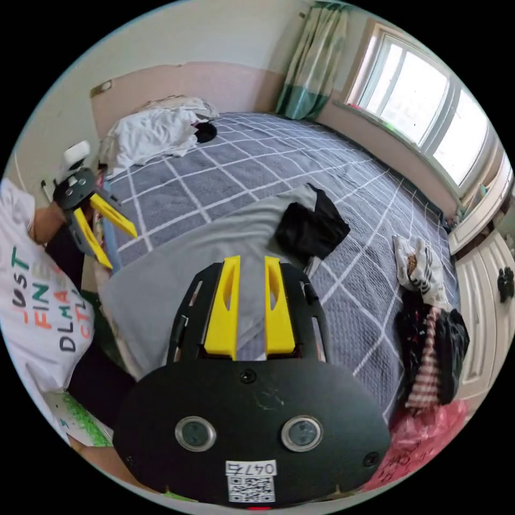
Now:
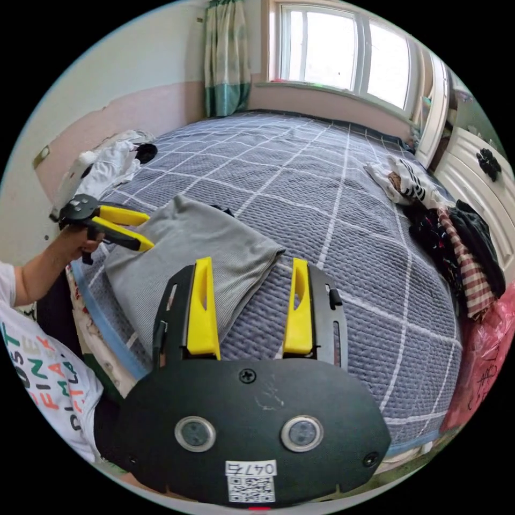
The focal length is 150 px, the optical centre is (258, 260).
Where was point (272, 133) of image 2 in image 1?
[328, 162]
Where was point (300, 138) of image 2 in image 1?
[350, 179]
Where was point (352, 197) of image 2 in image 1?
[365, 267]
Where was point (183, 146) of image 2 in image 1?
[242, 141]
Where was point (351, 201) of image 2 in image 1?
[361, 271]
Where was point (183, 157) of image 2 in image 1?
[238, 155]
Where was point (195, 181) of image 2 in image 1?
[241, 192]
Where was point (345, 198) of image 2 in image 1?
[358, 266]
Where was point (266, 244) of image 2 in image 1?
hidden
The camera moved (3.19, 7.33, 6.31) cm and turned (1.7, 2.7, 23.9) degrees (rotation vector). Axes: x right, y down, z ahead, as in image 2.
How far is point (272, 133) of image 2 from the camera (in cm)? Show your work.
Match in image 1: (328, 162)
Lens distortion: too large to triangulate
Depth ≈ 67.2 cm
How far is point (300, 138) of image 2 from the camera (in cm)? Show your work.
Match in image 1: (350, 179)
Lens distortion: too large to triangulate
Depth ≈ 63.1 cm
